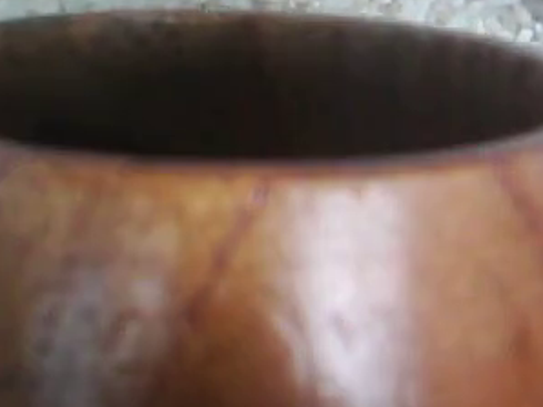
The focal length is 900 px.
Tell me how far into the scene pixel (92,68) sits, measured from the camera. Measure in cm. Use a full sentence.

From the viewpoint of this photo, pixel (92,68) is 11.8 cm away.

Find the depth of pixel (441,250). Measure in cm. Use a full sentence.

Pixel (441,250) appears at a camera distance of 6.9 cm.

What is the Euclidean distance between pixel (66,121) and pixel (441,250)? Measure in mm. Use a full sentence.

The segment joining pixel (66,121) and pixel (441,250) has a length of 64 mm.

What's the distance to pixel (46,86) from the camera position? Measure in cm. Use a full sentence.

Pixel (46,86) appears at a camera distance of 11.5 cm.

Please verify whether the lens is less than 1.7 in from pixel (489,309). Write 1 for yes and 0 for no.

0

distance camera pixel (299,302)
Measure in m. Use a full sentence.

The distance between the lens and pixel (299,302) is 0.065 m.

